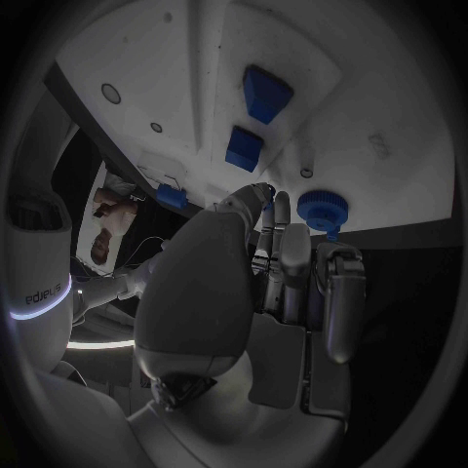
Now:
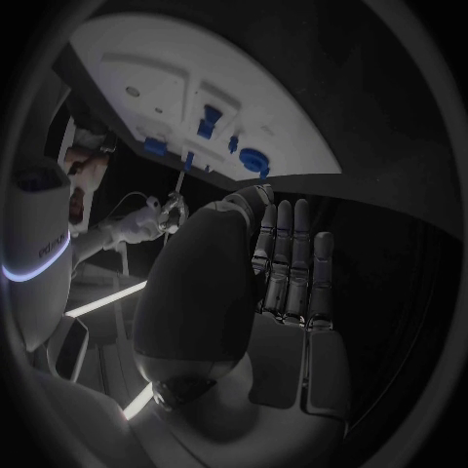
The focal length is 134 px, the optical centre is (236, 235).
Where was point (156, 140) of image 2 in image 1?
[170, 187]
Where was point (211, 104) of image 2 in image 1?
[261, 64]
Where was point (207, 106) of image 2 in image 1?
[252, 70]
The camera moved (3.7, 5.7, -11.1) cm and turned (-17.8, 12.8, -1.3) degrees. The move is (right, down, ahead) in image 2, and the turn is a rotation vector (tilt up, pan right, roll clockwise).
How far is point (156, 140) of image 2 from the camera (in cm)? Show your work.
Match in image 1: (170, 187)
Lens distortion: too large to triangulate
Estimated depth ≈ 28.6 cm
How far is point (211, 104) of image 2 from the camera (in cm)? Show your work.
Match in image 1: (261, 64)
Lens distortion: too large to triangulate
Estimated depth ≈ 13.1 cm
